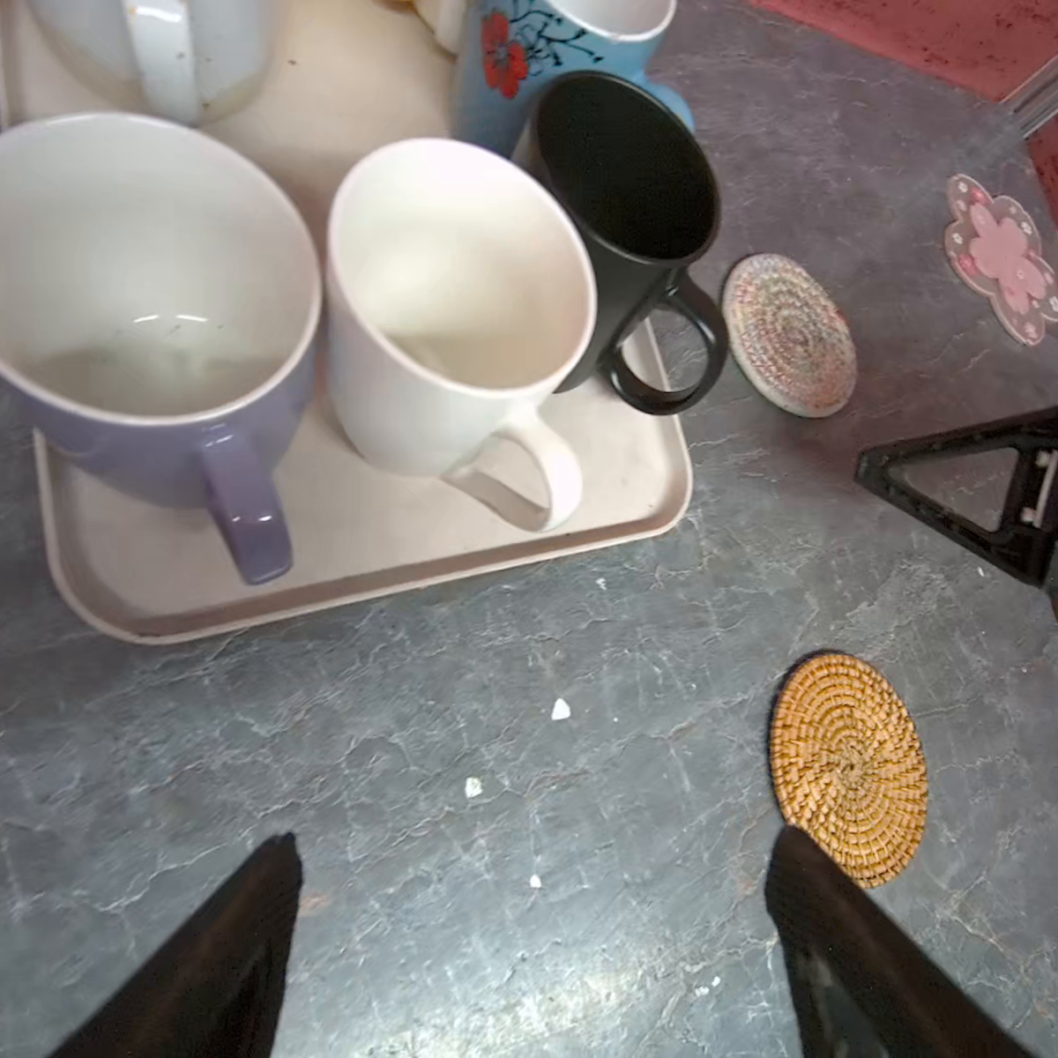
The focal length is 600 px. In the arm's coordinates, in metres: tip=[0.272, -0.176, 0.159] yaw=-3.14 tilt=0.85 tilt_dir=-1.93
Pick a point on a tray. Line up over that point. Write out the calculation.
Tray: pixel (391, 534)
Going straight down, the gripper lands at: (377, 790)
Offset right in the picture ≈ -0.003 m
Offset up in the picture ≈ 0.094 m
Picture right, in the arm's axes = (cos(yaw), sin(yaw)) = (cos(-3.14), sin(-3.14)) = (-1.000, -0.002)
Picture up, in the arm's axes = (-sin(yaw), cos(yaw)) = (0.002, -1.000)
Move = offset right × picture right + offset up × picture up = -0.003 × (-1.000, -0.002) + 0.094 × (0.002, -1.000) = (0.003, -0.094) m
Target = tip + move = (0.272, -0.176) + (0.003, -0.094) = (0.275, -0.270) m
Length of the move = √(0.003² + (-0.094)²) = 0.094 m
Lined up before the move (within 0.02 m)? 0.094 ≥ 0.02, so no
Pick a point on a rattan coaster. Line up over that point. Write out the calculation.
Rattan coaster: pixel (849, 769)
Going straight down, the gripper lands at: (377, 790)
Offset right in the picture ≈ 0.240 m
Offset up in the picture ≈ 0.002 m
Picture right, in the arm's axes = (cos(yaw), sin(yaw)) = (cos(-3.14), sin(-3.14)) = (-1.000, -0.002)
Picture up, in the arm's axes = (-sin(yaw), cos(yaw)) = (0.002, -1.000)
Move = offset right × picture right + offset up × picture up = 0.240 × (-1.000, -0.002) + 0.002 × (0.002, -1.000) = (-0.240, -0.002) m
Target = tip + move = (0.272, -0.176) + (-0.240, -0.002) = (0.032, -0.178) m
Length of the move = √((-0.240)² + (-0.002)²) = 0.240 m
Lined up before the move (within 0.02 m)? 0.240 ≥ 0.02, so no
